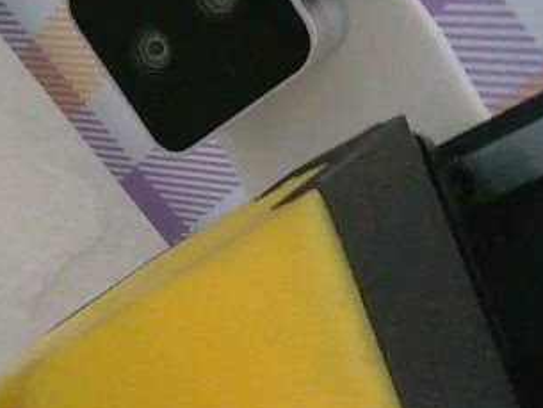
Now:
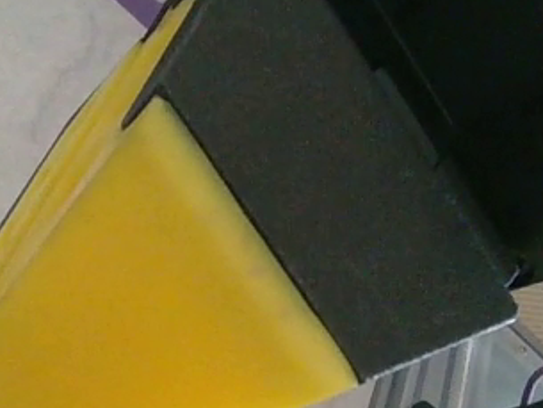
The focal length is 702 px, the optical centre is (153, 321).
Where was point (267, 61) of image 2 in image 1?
moved
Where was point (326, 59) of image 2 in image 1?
moved
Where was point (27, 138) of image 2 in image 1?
[28, 313]
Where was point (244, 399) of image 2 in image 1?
moved
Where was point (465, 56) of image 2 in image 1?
moved
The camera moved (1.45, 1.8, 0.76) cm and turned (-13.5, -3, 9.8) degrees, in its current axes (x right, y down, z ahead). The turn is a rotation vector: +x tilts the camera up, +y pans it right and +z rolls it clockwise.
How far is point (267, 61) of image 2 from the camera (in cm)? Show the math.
In image 1: it moved, so can't triangulate
Estimated depth ≈ 7.4 cm
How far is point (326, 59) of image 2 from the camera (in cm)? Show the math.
In image 1: it moved, so can't triangulate
Estimated depth ≈ 8.0 cm
